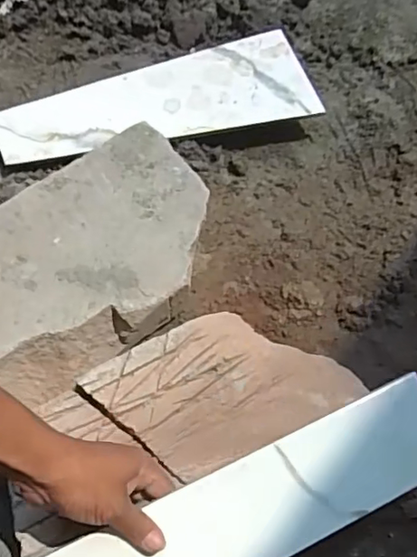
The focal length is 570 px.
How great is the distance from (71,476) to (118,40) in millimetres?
636

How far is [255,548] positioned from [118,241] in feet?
1.057

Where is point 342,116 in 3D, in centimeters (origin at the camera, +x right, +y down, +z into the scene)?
(18.3, -22.0, 79.4)

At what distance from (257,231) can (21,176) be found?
0.976 ft

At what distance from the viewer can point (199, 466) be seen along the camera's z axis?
49.7 centimetres

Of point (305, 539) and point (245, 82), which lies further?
point (245, 82)

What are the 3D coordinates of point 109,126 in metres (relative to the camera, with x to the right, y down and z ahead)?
(-0.122, -0.187, 0.715)

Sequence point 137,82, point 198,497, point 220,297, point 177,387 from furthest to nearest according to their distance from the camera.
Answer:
1. point 137,82
2. point 220,297
3. point 177,387
4. point 198,497

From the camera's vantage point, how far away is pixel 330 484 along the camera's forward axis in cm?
47.2

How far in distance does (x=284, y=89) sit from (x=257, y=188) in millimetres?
134

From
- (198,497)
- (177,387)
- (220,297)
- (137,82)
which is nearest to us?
(198,497)

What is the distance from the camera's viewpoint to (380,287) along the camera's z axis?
677 millimetres

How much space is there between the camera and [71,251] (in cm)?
58.3

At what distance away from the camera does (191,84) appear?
0.737m

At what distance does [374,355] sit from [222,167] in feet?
0.994

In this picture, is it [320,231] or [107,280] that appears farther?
[320,231]

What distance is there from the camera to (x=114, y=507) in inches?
15.90

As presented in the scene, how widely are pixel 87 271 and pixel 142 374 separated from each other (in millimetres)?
121

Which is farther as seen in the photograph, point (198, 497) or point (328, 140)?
point (328, 140)

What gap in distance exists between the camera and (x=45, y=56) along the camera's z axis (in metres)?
0.802

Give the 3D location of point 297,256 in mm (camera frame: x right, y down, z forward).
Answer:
(106, -25, 686)

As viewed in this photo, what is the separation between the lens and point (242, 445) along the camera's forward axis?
1.658ft

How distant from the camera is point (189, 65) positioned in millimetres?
753
